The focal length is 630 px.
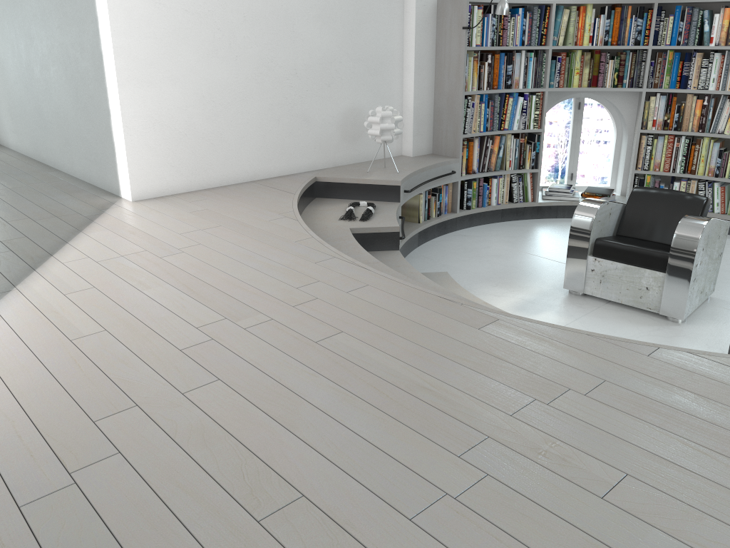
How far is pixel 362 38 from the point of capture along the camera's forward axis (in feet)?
17.4

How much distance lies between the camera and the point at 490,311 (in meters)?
2.56

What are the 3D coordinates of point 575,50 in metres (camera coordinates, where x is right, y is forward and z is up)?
(2.00, 5.99, 1.94)

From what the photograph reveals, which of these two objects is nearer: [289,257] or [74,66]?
[289,257]

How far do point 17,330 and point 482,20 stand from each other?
462 centimetres

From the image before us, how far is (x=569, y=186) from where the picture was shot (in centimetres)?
654

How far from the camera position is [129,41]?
403cm

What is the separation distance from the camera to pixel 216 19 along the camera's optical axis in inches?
173

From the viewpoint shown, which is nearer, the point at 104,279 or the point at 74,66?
the point at 104,279

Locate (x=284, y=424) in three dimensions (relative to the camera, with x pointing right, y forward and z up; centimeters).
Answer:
(-23, 181, -49)

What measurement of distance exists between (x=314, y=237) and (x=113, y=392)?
5.56 feet

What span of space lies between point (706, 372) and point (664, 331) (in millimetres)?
2009

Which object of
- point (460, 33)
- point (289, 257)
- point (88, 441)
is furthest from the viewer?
point (460, 33)

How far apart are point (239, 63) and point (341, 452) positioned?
11.7 feet

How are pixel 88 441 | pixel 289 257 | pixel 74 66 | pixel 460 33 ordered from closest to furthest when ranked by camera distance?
pixel 88 441 < pixel 289 257 < pixel 74 66 < pixel 460 33

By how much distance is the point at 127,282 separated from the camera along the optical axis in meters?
2.87

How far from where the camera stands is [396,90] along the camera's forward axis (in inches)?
224

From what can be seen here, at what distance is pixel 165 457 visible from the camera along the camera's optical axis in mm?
1675

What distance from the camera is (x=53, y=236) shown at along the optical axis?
354 centimetres

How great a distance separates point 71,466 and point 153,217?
8.09ft

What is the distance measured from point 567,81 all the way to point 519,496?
5288mm

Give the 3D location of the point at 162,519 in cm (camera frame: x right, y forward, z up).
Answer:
(-47, 146, -61)

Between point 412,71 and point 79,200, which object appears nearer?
point 79,200
